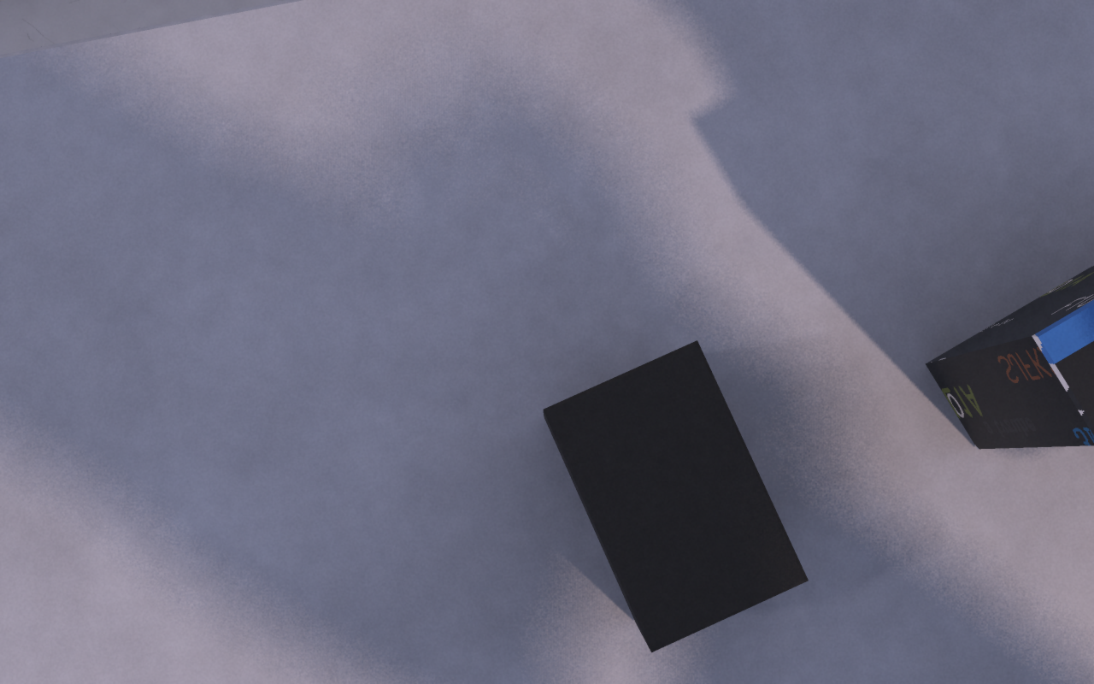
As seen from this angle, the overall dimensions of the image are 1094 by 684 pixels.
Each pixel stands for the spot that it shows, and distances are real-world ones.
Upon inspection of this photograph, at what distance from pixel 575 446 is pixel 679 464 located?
2.5 centimetres

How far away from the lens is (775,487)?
0.328m

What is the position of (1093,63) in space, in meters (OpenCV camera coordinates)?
(0.160, -0.081, 0.340)

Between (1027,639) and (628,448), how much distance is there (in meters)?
0.135

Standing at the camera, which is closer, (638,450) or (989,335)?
(638,450)

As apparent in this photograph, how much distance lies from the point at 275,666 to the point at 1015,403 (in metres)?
0.208

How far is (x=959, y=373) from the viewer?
30.9 cm

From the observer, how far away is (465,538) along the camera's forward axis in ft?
1.071

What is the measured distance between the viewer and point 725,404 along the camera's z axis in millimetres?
279

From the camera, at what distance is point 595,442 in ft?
0.911

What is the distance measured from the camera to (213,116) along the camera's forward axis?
33.9cm

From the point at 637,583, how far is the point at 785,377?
8.7 centimetres

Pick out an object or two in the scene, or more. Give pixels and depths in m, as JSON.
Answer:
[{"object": "box", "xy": [673, 496], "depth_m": 0.276}]

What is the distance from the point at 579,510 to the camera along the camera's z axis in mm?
327

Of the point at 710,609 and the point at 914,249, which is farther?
the point at 914,249

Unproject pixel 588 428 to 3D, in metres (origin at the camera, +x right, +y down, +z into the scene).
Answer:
(0.010, 0.021, 0.278)

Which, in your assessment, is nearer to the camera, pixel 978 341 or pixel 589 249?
pixel 978 341

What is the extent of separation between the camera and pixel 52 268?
0.335 metres
